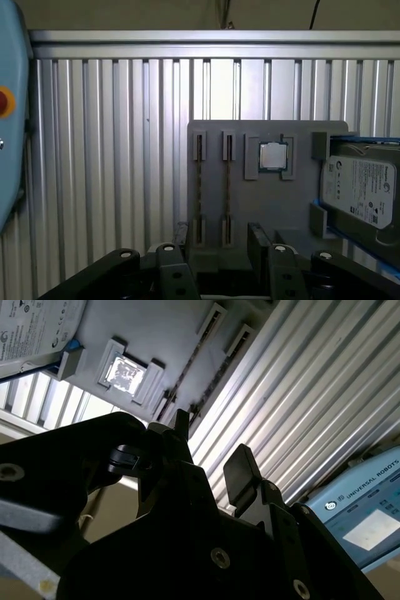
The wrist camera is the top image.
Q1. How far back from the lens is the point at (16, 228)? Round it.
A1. 34 centimetres.

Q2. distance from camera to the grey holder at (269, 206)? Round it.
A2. 32 centimetres.

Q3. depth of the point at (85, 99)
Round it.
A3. 32 centimetres.

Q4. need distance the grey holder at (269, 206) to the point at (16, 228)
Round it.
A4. 35 centimetres.

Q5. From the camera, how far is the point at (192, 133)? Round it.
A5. 31 centimetres.

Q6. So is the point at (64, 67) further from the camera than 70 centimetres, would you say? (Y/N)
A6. N.

